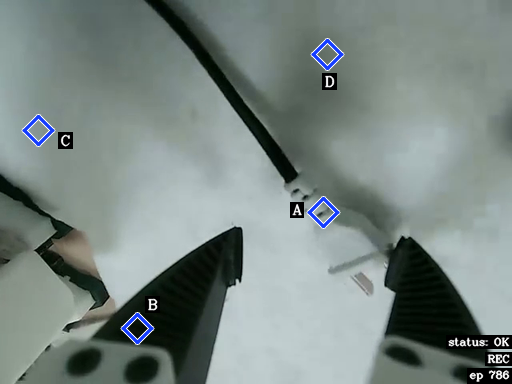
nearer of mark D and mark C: mark D
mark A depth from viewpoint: 12.6 cm
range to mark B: 8.3 cm
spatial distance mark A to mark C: 12.1 cm
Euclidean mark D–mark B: 8.8 cm
